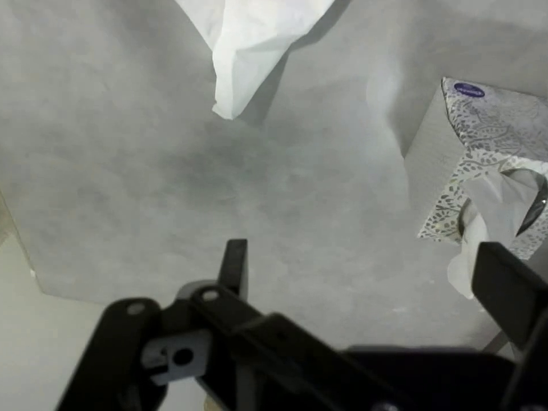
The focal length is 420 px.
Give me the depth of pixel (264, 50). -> I'd say 0.426 m.
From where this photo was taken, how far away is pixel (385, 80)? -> Somewhere near 0.448 m.
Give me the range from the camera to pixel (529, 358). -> Estimated at 0.084 m.
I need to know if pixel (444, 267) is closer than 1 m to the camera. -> yep
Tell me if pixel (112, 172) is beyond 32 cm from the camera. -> yep
